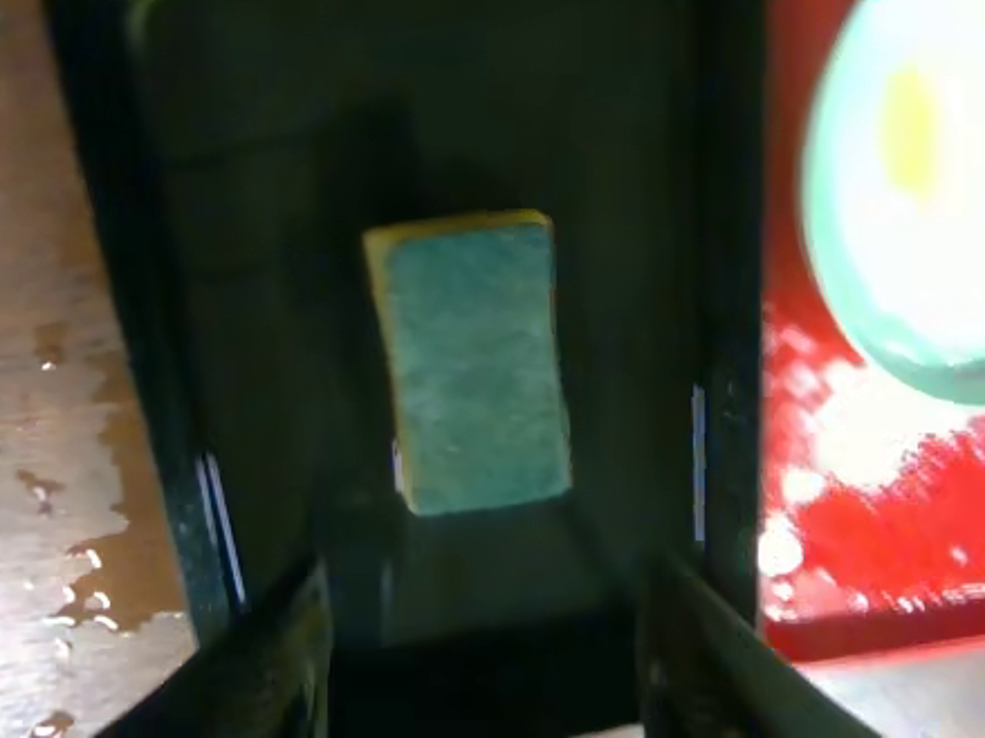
Q: lateral offset of the sponge at (470, 357) from the end effector's fingertips. Measure in cm. Format: JSON Positive means left. -> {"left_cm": 0.6}
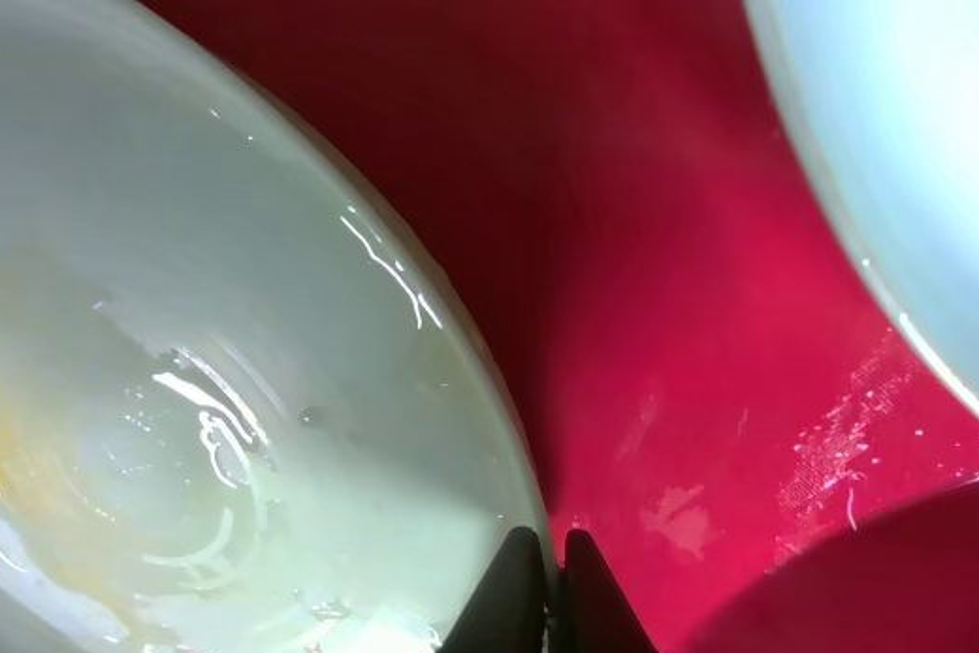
Q: lateral offset of the tray at (667, 320) from the end effector's fingertips. Measure in cm. Format: JSON Count left as positive. -> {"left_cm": -1.8}
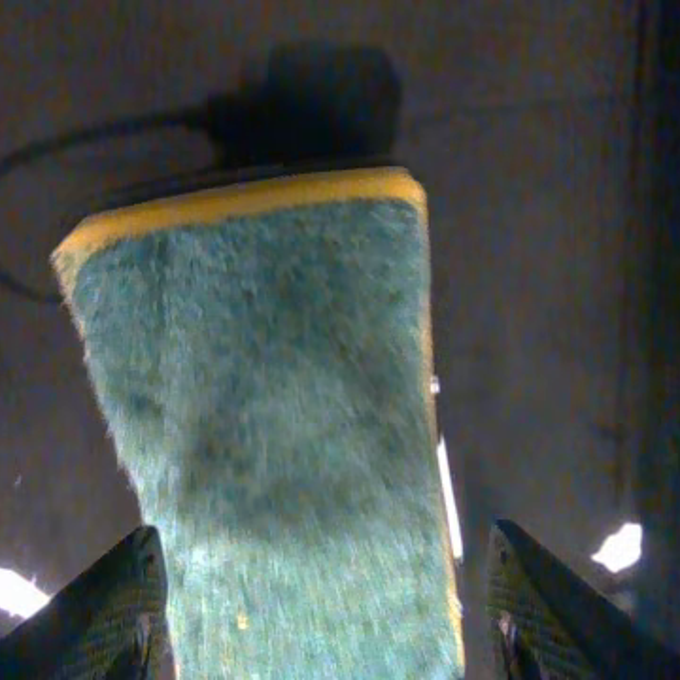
Q: lateral offset of the sponge from the end effector's fingertips. Measure in cm. Format: JSON Use signs: + is left. -> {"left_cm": 0.9}
